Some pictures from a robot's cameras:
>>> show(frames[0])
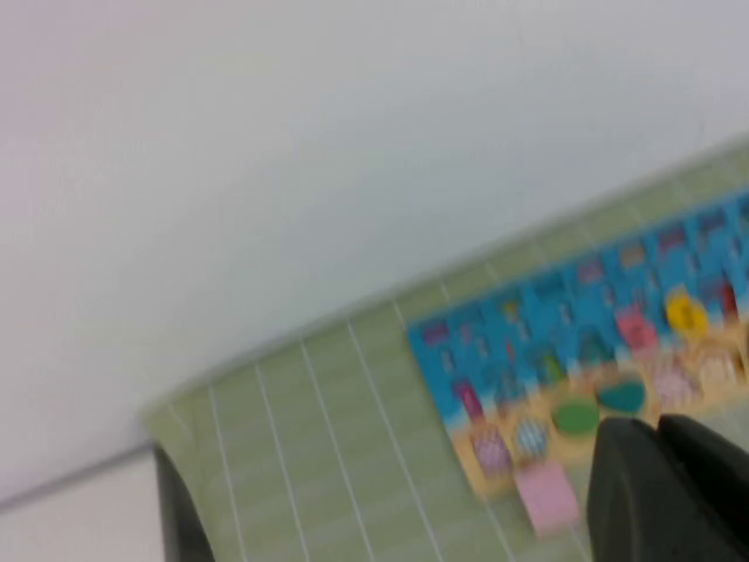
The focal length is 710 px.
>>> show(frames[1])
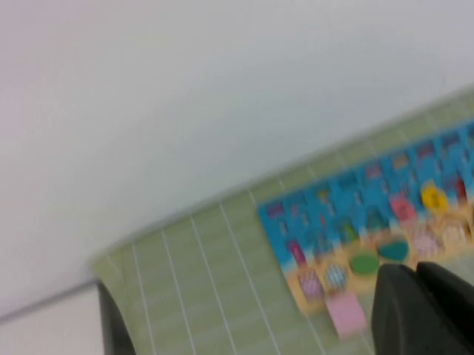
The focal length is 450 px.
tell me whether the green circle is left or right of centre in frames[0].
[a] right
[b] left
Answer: a
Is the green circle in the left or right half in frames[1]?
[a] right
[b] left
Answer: a
